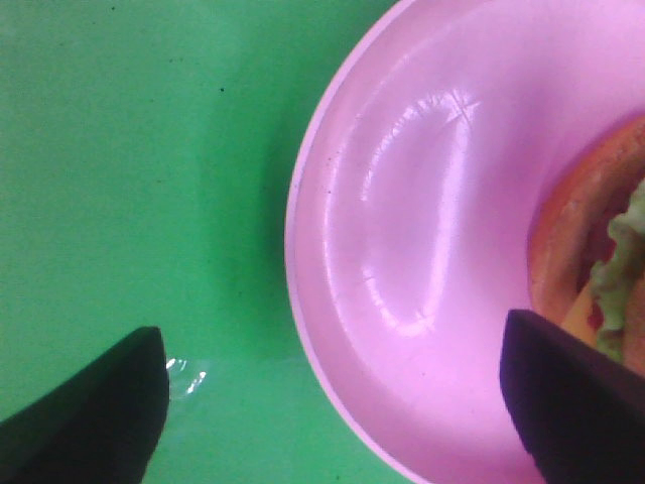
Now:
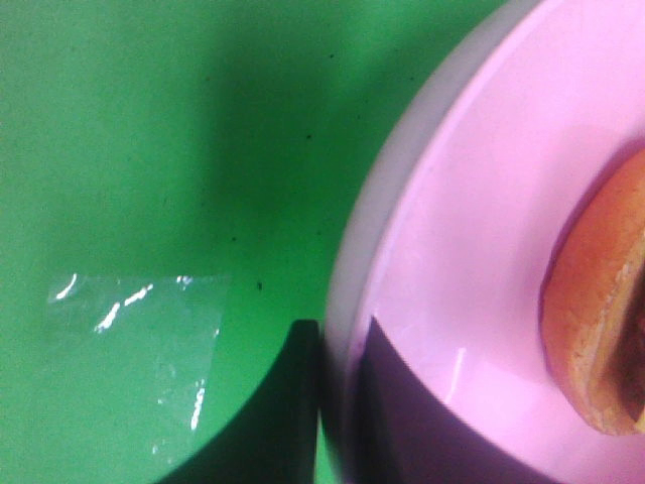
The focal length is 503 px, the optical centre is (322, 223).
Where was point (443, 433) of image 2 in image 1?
on the gripper
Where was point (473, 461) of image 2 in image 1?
on the gripper
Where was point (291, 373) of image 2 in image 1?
on the gripper
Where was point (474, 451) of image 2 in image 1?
on the gripper
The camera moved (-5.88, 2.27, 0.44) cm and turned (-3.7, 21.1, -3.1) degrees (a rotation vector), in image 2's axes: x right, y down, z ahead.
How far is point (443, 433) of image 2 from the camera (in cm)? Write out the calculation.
Same point in image 1: it moves with the camera, so can't triangulate
Depth ≈ 7.3 cm
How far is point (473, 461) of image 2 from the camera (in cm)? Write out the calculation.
Same point in image 1: it moves with the camera, so can't triangulate
Depth ≈ 6.6 cm
